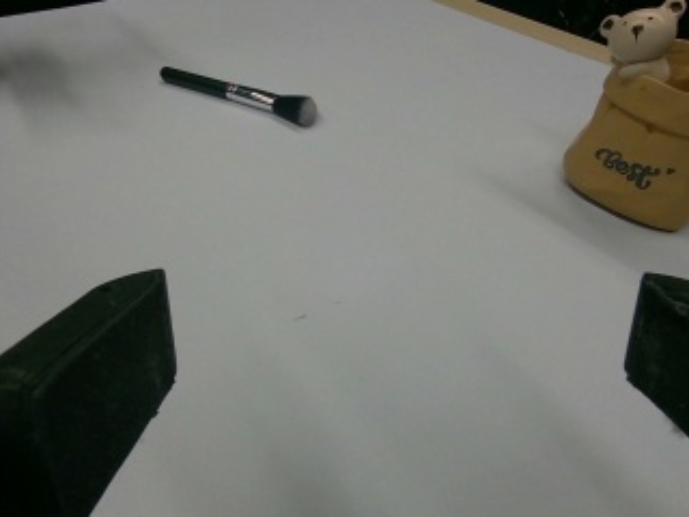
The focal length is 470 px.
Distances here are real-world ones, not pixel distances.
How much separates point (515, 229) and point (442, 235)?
1.65 inches

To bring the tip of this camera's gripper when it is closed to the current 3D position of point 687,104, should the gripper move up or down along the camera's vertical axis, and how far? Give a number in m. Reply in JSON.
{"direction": "up", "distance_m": 0.077}

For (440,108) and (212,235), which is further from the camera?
(440,108)

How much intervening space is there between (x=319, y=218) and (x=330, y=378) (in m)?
0.104

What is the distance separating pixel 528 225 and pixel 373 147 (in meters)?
0.119

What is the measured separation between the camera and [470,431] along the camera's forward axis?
17.6cm

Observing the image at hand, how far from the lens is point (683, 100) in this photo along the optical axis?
0.687 feet

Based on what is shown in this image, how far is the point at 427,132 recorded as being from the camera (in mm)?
336

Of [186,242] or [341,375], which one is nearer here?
[341,375]

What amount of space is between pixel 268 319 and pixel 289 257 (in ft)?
0.137

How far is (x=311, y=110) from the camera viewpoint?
342 millimetres

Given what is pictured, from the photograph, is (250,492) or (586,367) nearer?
(250,492)

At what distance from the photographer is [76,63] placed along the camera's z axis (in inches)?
17.18

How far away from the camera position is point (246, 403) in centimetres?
18.7

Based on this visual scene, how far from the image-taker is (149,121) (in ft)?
1.166

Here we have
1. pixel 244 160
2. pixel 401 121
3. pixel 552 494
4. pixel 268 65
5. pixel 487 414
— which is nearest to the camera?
pixel 552 494

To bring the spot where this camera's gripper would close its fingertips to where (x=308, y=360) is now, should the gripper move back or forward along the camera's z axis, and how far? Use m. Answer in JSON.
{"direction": "forward", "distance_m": 0.089}

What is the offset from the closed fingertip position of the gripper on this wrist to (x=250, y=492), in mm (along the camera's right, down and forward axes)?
(-45, 75, 51)

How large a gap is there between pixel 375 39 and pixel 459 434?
411mm

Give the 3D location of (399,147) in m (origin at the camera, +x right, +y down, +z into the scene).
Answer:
(0.038, -0.077, 0.323)

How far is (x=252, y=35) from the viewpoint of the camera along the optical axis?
48.2 centimetres

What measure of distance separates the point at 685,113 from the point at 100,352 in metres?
0.254

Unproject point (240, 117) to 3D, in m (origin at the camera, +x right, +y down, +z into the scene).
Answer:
(-0.079, -0.107, 0.357)

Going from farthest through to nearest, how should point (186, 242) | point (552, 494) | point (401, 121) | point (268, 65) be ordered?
point (268, 65)
point (401, 121)
point (186, 242)
point (552, 494)

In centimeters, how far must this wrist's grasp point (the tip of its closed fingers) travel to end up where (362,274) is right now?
12.4

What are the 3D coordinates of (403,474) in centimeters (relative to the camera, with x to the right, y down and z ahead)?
(2.1, 7.7, 16.5)

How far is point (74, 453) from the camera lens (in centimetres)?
6.2
